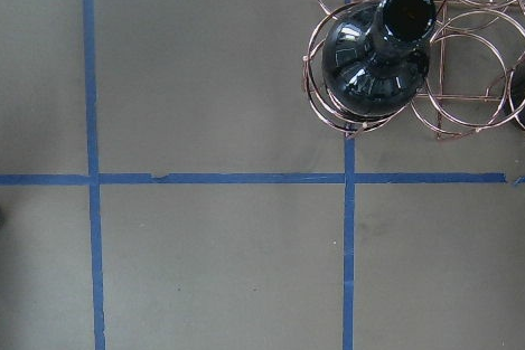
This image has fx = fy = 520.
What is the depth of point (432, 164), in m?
0.503
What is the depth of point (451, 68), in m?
0.494
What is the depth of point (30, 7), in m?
0.474
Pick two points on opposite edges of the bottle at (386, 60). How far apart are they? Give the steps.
Physical size ≈ 6.9 cm
Edge pixels: (363, 3), (405, 105)
Size in pixels = √((405 - 363)² + (105 - 3)²) = 110 px
